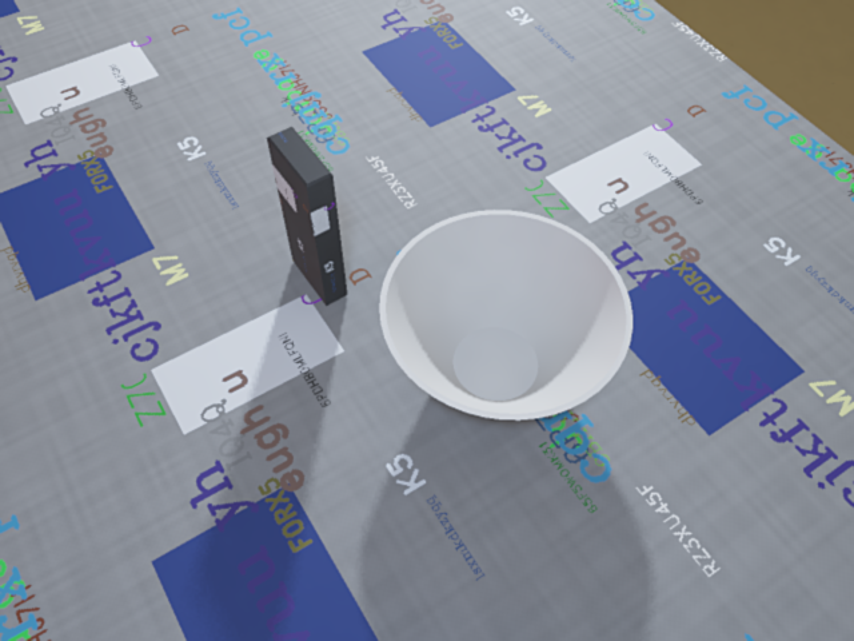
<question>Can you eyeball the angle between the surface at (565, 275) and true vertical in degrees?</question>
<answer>32°</answer>
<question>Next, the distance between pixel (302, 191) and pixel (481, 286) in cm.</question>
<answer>8cm</answer>
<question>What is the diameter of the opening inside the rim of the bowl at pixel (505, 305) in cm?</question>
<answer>8cm</answer>
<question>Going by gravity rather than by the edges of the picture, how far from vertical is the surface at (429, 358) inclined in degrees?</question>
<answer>33°</answer>
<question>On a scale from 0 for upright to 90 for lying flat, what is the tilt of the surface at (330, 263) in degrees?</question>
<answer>0°</answer>
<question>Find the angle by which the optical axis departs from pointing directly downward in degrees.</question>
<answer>33°</answer>
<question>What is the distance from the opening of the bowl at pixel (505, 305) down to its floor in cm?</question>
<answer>4cm</answer>
